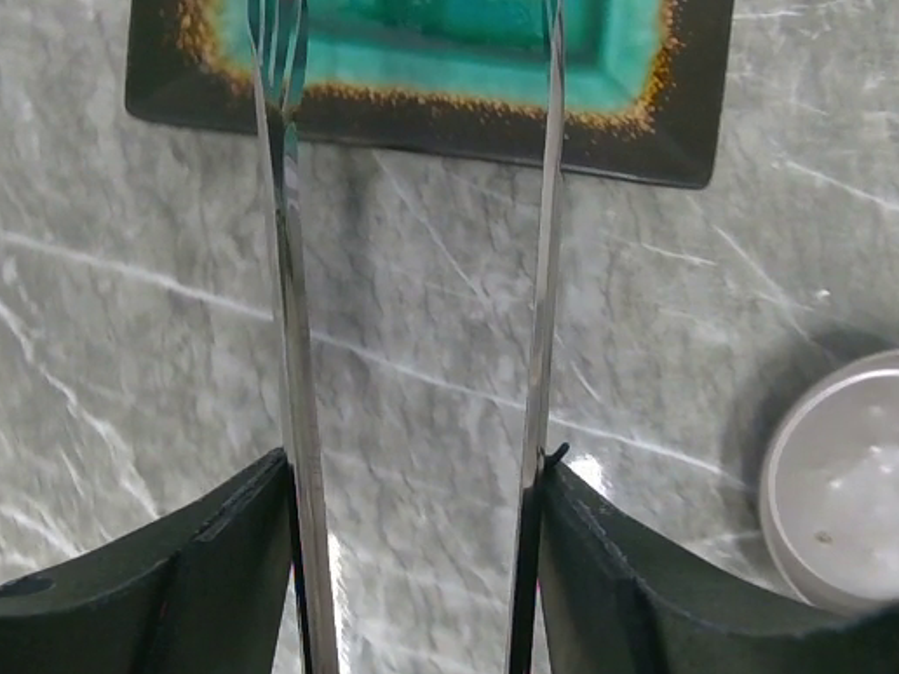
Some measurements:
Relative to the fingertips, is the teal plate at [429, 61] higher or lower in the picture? Higher.
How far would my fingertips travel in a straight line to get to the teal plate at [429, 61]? About 17 cm.
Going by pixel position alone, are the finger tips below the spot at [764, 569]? No.
